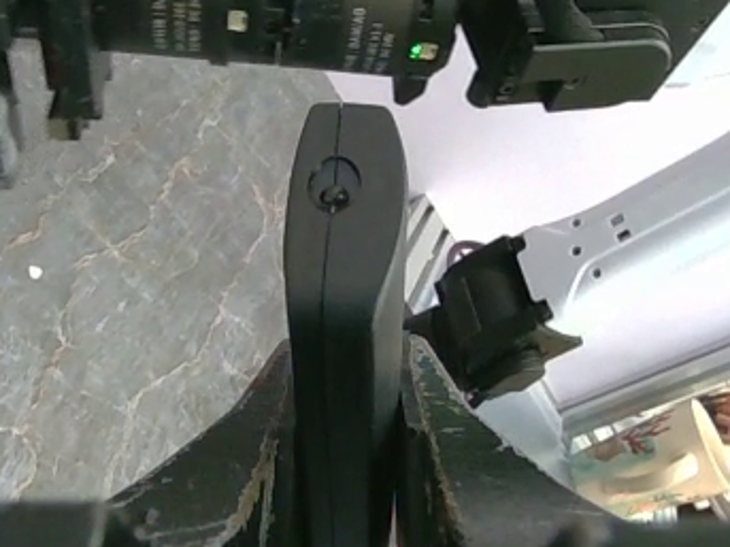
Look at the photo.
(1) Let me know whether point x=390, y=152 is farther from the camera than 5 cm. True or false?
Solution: True
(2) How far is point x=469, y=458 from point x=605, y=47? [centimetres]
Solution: 18.8 cm
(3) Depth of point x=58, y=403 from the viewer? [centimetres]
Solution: 36.4 cm
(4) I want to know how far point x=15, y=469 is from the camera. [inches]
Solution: 13.1 in
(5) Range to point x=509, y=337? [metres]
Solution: 0.510 m
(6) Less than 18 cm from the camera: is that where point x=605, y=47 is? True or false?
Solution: False
